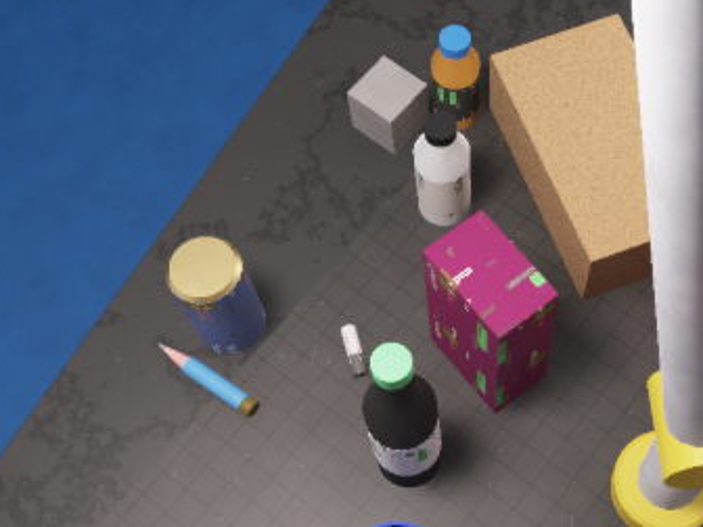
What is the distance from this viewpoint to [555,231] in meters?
1.023

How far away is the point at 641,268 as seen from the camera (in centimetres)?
98.8

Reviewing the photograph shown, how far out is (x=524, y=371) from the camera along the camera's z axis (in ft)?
3.011

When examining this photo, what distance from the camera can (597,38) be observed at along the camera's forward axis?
104.7 centimetres

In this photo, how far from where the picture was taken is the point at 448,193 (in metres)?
1.008

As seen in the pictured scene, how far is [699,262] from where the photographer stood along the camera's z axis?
45.9cm

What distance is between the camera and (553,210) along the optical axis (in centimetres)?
100.5

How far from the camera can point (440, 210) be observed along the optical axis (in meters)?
1.036

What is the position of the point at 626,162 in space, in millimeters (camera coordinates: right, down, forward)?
(258, -95, 979)

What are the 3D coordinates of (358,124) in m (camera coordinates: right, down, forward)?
(0.010, -0.142, 1.115)

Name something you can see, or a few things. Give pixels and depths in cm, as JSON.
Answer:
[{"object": "bottle", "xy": [442, 170], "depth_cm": 97.7}, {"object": "block", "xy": [388, 105], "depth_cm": 106.7}, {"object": "marker", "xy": [214, 383], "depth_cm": 99.2}]
